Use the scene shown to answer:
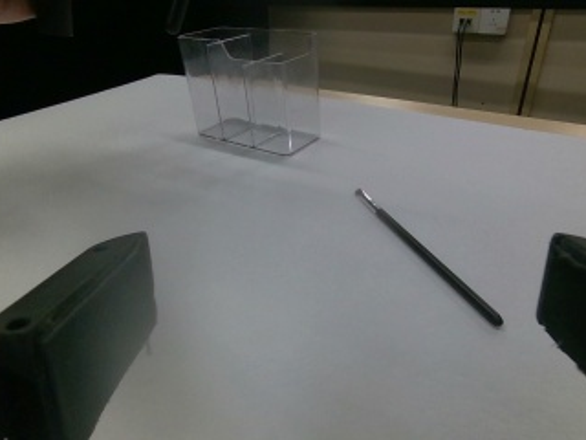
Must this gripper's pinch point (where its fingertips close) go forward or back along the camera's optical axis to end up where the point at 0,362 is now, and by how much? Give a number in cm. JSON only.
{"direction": "back", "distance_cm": 5.8}

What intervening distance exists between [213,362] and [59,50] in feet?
2.929

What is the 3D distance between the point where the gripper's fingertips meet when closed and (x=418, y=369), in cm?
9.7

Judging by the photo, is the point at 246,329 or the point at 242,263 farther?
the point at 242,263

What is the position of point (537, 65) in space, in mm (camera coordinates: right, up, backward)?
(805, 509, -1267)

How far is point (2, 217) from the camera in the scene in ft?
1.054

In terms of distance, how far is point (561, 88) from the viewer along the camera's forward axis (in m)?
1.266

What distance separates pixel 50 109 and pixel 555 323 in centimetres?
65.0

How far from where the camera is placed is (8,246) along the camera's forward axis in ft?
0.939

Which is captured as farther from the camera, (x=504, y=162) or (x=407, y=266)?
(x=504, y=162)

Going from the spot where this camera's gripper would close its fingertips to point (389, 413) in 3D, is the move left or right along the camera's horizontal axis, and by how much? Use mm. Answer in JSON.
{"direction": "right", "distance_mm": 26}

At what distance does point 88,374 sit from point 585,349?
3.61 inches

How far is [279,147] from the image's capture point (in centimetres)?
37.2

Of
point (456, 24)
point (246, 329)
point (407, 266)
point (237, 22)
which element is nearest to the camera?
point (246, 329)

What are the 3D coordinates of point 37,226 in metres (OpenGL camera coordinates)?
(-0.191, -0.005, -0.305)

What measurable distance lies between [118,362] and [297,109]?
1.034 feet

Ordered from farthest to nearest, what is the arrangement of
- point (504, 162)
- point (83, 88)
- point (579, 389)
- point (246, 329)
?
1. point (83, 88)
2. point (504, 162)
3. point (246, 329)
4. point (579, 389)

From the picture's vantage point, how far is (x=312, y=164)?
0.357 m

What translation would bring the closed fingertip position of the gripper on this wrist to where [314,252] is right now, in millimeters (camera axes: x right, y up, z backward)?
(0, -14, -140)

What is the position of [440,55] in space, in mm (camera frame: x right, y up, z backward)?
(529, 588, -1399)

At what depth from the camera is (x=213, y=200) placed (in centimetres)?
31.7

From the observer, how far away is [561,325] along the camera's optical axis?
8.2cm

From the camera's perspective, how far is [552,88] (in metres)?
1.280

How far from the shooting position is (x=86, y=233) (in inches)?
11.46

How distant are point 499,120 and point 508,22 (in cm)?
103.1

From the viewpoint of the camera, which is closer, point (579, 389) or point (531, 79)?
point (579, 389)

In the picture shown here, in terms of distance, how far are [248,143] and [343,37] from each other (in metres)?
1.354
